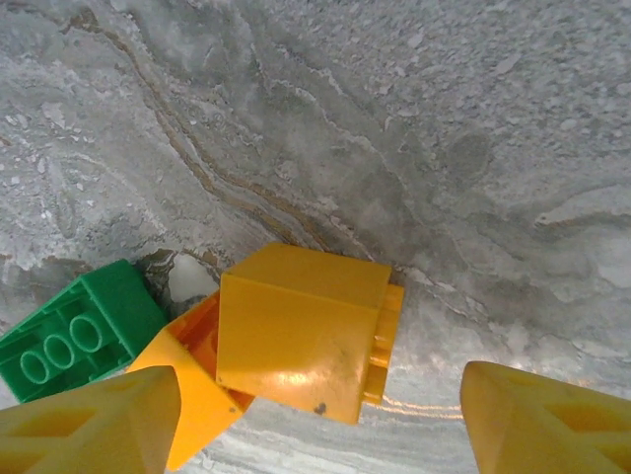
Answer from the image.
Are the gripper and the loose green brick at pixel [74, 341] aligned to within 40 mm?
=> No
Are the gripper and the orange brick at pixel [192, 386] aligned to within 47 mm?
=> Yes
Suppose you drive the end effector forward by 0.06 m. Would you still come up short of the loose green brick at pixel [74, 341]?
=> No
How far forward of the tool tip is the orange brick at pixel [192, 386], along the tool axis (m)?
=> Approx. 0.008 m.
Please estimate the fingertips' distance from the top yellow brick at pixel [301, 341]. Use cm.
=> Close to 1.2 cm.
